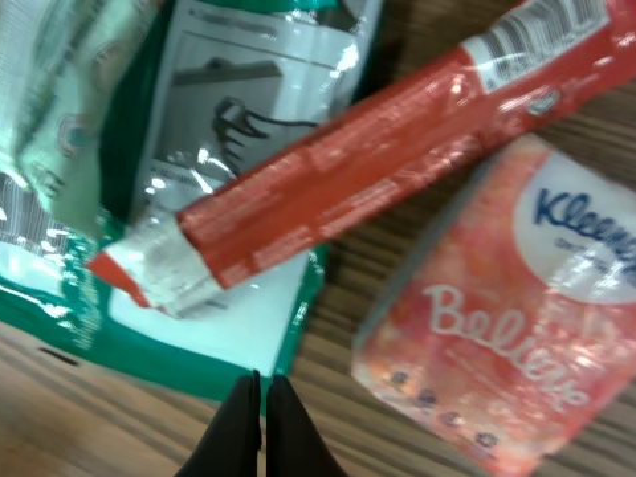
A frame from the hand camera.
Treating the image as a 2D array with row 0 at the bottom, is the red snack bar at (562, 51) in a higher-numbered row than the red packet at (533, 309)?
yes
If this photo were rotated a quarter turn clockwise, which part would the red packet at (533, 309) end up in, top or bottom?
bottom
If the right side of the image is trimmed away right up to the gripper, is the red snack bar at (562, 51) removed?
yes
